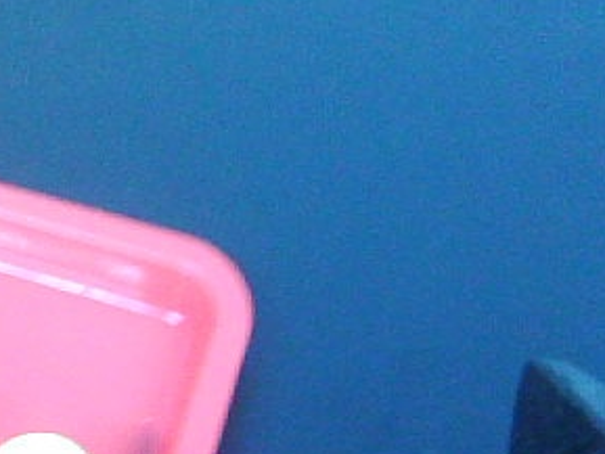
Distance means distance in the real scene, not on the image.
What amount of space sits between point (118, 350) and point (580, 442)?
367mm

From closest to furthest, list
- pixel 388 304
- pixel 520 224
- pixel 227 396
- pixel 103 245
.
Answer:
pixel 227 396, pixel 103 245, pixel 388 304, pixel 520 224

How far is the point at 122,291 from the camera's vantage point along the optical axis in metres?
0.464

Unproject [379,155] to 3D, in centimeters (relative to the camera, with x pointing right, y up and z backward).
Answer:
(3.9, 3.6, -53.3)

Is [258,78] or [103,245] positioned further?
[258,78]

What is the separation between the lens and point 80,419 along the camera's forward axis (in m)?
0.437

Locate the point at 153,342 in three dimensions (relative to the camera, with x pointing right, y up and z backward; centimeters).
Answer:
(-6.6, -5.1, -45.9)

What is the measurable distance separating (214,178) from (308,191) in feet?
0.154

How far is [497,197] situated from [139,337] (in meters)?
0.193

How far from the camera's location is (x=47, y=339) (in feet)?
1.484

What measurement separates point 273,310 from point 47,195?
0.404 ft

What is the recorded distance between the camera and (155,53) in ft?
1.801

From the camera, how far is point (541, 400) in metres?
0.110

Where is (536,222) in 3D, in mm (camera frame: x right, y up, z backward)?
(113, 2, -525)

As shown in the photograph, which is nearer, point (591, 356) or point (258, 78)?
point (591, 356)

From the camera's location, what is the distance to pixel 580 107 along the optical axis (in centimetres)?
56.6

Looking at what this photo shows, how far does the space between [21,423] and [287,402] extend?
0.114m

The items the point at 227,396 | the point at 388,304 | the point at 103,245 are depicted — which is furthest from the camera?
the point at 388,304

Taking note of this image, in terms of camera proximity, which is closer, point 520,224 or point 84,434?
point 84,434

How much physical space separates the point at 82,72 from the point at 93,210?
0.361ft

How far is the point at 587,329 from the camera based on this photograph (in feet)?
1.635

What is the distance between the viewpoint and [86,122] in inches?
20.43

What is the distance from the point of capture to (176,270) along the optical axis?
44.7cm
